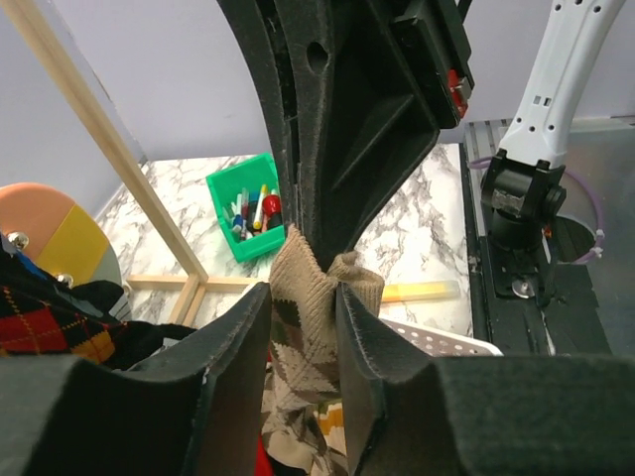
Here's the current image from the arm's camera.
What's the distance from my viewpoint to the surface at x=515, y=276? Round it.
Approximately 0.51 meters
Please estimate how far the surface at x=421, y=316 lies from the surface at x=182, y=217. Round it.
Approximately 0.49 meters
Which of these two is further from the camera: the surface at x=200, y=376, the surface at x=524, y=440?
The surface at x=200, y=376
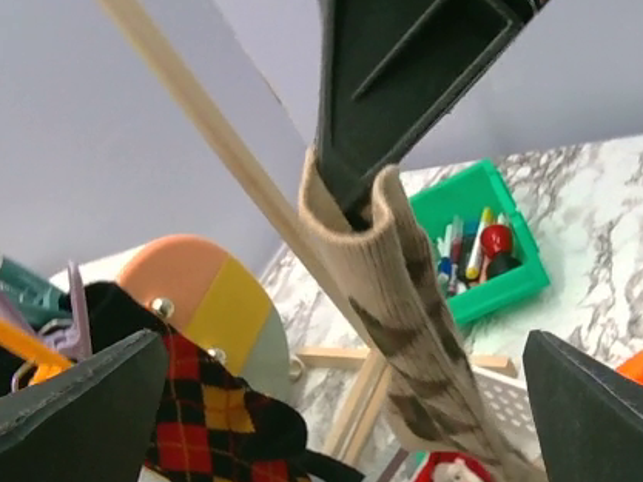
What's the distance from my viewpoint to the surface at x=461, y=402? Round it.
Approximately 0.21 meters
Please estimate how far the surface at x=301, y=341 lies from the surface at x=227, y=419. Round it.
Approximately 0.39 meters
Which of these two is further from the camera: the surface at x=238, y=90, the surface at x=340, y=359?
The surface at x=238, y=90
